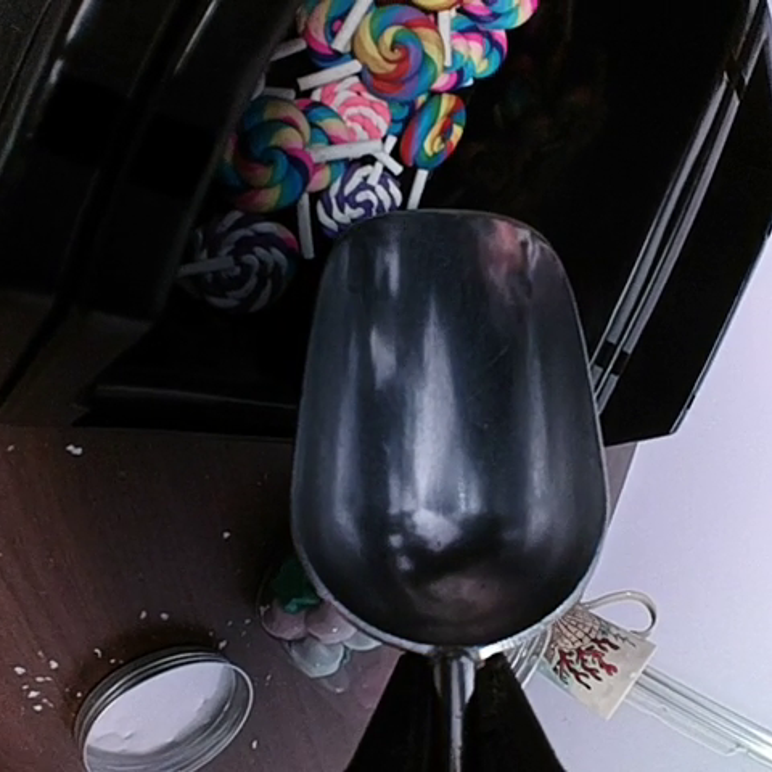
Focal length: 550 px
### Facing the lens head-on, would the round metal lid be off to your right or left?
right

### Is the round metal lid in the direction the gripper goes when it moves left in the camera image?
yes

